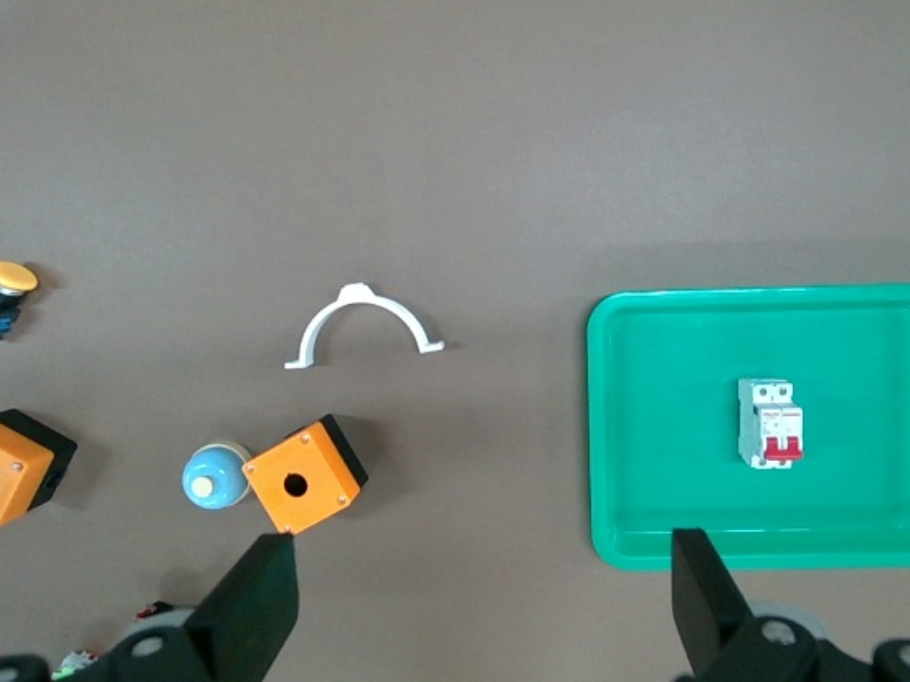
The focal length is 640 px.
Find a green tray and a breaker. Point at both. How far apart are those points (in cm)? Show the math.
Green tray: pixel (869, 352), depth ≈ 59.9 cm
Breaker: pixel (770, 415), depth ≈ 54.6 cm
Gap across the image ≈ 12.5 cm
Depth gap = 59.9 - 54.6 = 5.3 cm
Distance = √(gap across the image² + depth gap²) = √(12.5² + 5.3²) = 13.6 cm
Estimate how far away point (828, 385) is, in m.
0.603
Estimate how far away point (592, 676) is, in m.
0.639
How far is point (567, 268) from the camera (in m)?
0.603
